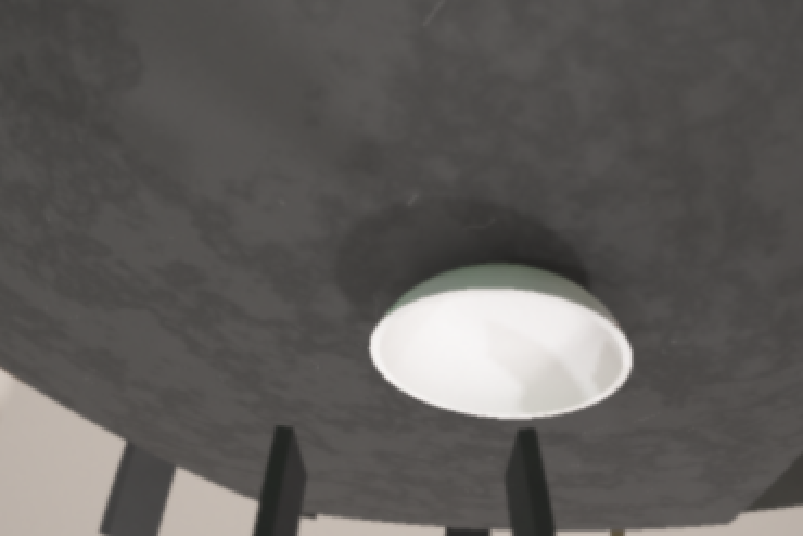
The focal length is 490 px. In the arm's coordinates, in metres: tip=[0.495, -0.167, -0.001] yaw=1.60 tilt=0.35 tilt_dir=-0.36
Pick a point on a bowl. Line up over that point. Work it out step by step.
Bowl: pixel (502, 343)
Where the gripper would land: (441, 221)
Error right in the image ≈ 0.030 m
Error up in the image ≈ -0.063 m
Image right, in the arm's axes = (cos(yaw), sin(yaw)) = (cos(1.60), sin(1.60)) = (-0.029, 1.000)
Image up, in the arm's axes = (-sin(yaw), cos(yaw)) = (-1.000, -0.029)
Move = error right * image right + error up * image up = 0.030 * (-0.029, 1.000) + (-0.063) * (-1.000, -0.029) = (0.062, 0.032) m
New position = tip + move = (0.495, -0.167) + (0.062, 0.032) = (0.557, -0.135) m
Distance to move = sqrt(0.062^2 + 0.032^2) = 0.070 m
Already lined up (within 0.02 m)? 0.070 >= 0.02, so no
